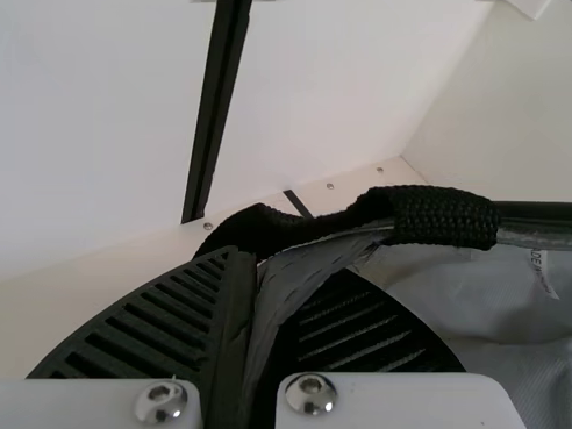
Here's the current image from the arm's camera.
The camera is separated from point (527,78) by 73.2 centimeters.
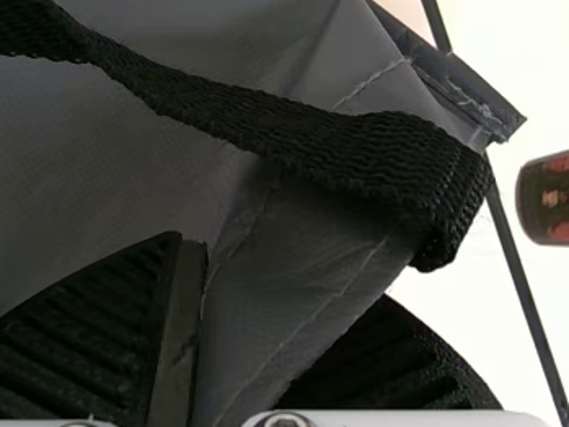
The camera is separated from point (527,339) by 50.1 centimeters.
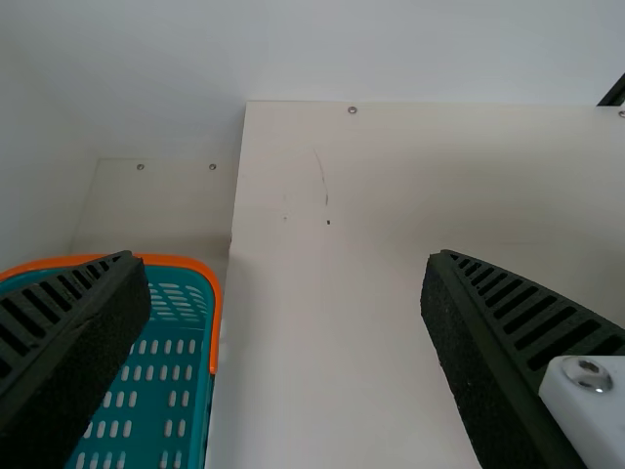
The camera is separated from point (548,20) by 49.4 centimeters.
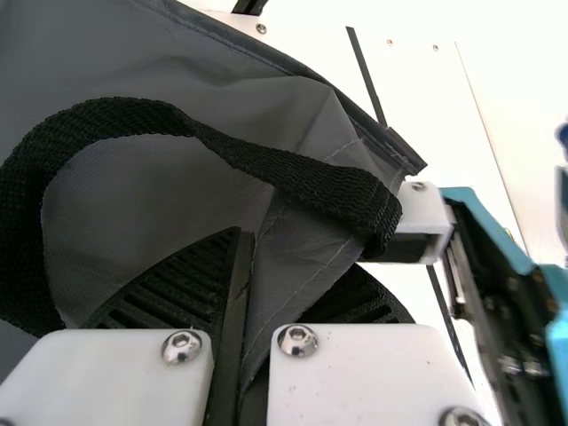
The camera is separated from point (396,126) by 53.4 centimeters.
